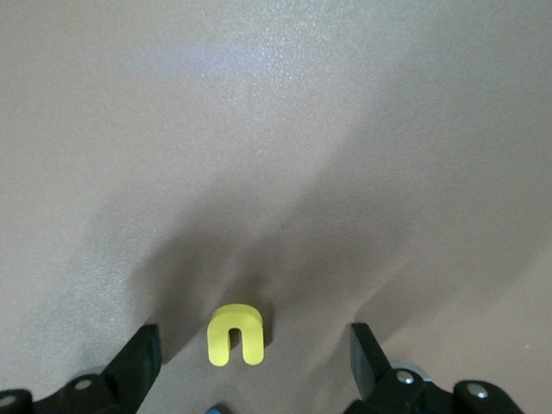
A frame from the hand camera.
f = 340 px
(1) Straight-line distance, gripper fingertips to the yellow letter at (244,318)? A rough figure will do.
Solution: 0.03 m
